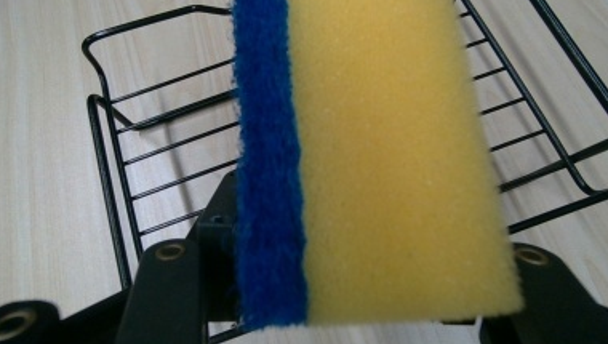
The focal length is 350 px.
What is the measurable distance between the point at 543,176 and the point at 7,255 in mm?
290

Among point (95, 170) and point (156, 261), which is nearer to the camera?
point (156, 261)

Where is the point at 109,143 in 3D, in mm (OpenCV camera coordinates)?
(-116, -17, 204)

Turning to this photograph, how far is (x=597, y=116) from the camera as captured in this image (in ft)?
0.659

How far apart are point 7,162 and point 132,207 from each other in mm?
114

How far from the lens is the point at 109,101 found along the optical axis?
0.171 meters

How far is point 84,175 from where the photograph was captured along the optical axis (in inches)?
7.81

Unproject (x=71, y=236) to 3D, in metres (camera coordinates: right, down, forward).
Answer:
(-0.130, 0.036, 0.189)

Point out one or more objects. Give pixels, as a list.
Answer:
- sponge [388,149]
- wire rack [162,143]

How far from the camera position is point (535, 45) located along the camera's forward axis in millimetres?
215

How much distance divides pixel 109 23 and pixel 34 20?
0.182ft

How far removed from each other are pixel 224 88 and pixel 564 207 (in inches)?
6.94

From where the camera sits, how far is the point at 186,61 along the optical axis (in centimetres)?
21.6

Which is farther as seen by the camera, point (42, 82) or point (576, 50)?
point (42, 82)

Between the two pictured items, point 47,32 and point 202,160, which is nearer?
point 202,160

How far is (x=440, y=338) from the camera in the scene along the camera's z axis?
171 mm

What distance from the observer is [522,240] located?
0.599 feet

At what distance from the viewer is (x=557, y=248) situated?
0.593ft
